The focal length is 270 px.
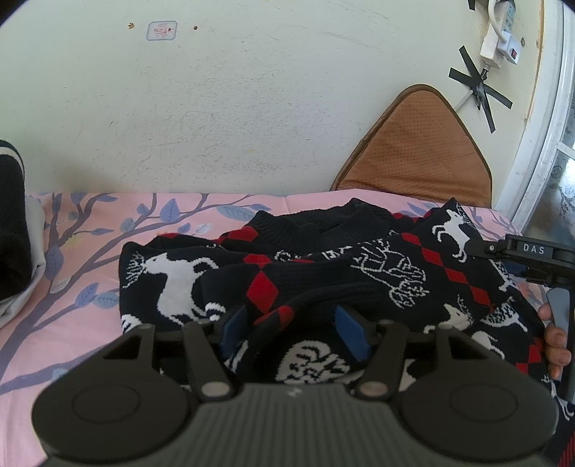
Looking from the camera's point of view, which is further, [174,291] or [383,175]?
[383,175]

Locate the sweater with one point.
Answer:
(322, 273)

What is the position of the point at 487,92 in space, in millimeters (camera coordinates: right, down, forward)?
(381, -306, 357)

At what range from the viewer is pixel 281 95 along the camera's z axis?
29.8 centimetres

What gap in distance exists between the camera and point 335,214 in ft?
1.057

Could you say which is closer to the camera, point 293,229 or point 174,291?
point 174,291

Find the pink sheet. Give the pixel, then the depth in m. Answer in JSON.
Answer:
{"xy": [71, 323], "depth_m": 0.148}

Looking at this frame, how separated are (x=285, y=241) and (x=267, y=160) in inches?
5.65

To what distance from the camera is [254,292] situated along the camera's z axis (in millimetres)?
160

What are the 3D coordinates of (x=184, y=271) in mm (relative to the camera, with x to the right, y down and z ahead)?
(-80, 17, 186)

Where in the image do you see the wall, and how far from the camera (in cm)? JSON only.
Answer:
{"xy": [252, 107], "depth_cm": 29.8}

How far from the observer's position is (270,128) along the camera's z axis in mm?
322

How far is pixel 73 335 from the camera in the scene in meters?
0.140

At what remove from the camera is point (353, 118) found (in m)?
0.343

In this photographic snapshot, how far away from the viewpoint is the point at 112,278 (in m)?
0.195

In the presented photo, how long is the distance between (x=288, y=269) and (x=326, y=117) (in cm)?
25.1

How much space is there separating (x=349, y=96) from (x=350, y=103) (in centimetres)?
1.1

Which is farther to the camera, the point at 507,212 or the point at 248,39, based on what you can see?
the point at 507,212

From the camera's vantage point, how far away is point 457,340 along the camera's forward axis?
0.257 ft

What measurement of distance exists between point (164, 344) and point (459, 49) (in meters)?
0.538

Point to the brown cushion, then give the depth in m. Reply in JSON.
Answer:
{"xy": [423, 155], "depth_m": 0.393}
